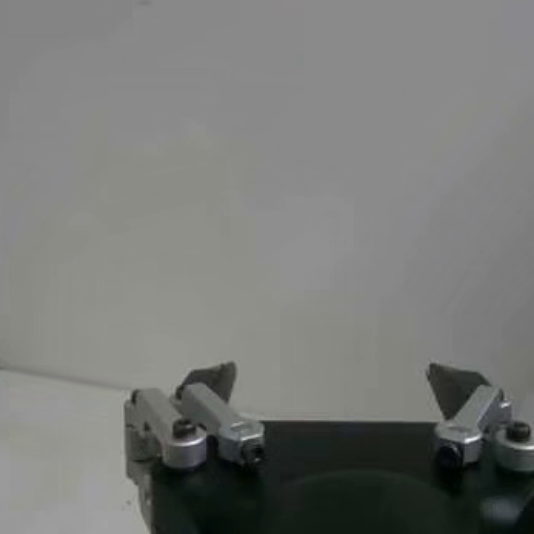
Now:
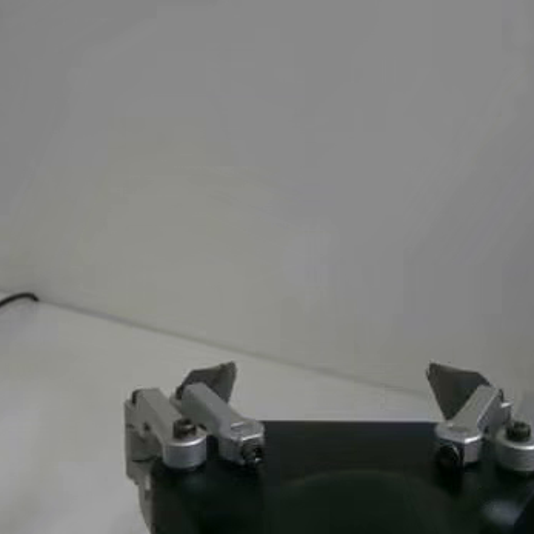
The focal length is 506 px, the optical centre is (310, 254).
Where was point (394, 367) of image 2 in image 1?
[347, 405]
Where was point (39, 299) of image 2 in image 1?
out of view
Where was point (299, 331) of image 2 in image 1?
[255, 378]
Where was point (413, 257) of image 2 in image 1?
[355, 301]
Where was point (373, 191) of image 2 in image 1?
[314, 243]
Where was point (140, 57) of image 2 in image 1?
[94, 133]
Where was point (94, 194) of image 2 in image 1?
[53, 261]
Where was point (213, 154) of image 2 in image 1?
[165, 217]
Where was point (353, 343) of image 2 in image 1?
[307, 386]
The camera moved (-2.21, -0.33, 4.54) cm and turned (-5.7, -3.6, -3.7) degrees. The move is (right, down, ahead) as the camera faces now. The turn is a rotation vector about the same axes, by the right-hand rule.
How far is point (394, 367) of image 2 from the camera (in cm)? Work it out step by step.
Match in image 1: (347, 405)
Lens distortion: small
Without the rotation = (347, 405) rotated by (5.7, 3.6, 3.7) degrees = (370, 355)
Disparity in x = 370 - 394 = -24 px
Pixels from centre = 370 - 310 = 60 px
Depth = (focal length * move right - pixels from centre * move ahead) / disparity = (506 * (-2.21) - 60 * 4.54) / (-24) = (-1118.26 - 272.4) / (-24) = -1390.66 / (-24) = 57.9 cm
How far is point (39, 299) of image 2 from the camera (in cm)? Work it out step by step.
Match in image 1: out of view, so can't triangulate
Estimated depth ~ 64.0 cm
